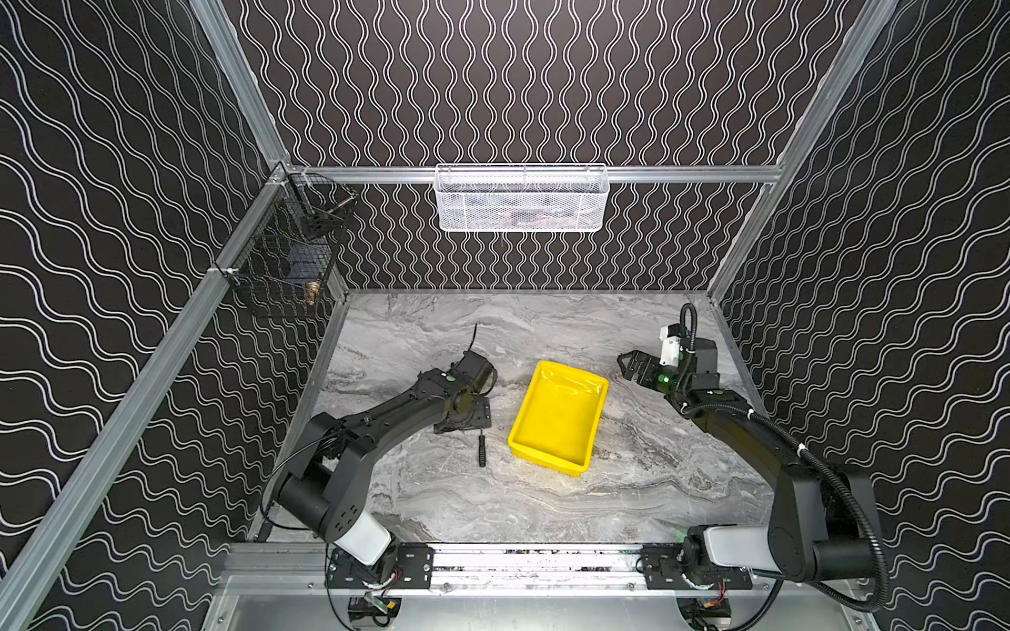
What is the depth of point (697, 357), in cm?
68.6
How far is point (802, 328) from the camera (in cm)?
88.9
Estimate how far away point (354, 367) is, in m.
1.057
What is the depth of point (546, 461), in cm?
83.0
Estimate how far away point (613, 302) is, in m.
1.211
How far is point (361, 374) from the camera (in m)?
1.045
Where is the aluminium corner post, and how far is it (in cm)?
(775, 194), 97.2 cm
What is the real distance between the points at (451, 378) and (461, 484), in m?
0.327
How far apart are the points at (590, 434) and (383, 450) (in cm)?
49.7
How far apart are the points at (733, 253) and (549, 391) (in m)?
0.666
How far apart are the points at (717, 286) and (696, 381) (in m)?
0.651
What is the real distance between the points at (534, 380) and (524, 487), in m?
0.240
